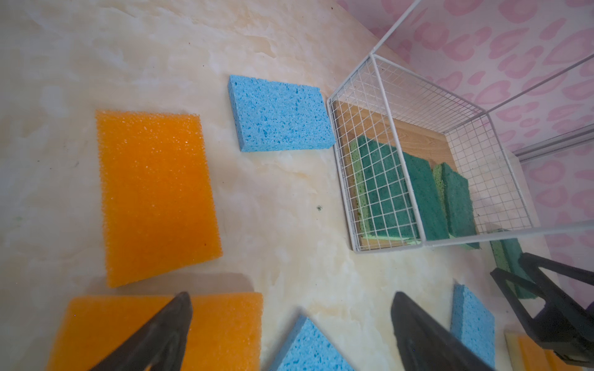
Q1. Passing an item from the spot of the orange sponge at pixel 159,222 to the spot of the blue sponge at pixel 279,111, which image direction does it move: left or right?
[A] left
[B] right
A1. [B] right

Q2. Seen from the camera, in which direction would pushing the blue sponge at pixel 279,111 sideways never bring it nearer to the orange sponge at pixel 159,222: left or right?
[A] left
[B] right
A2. [B] right

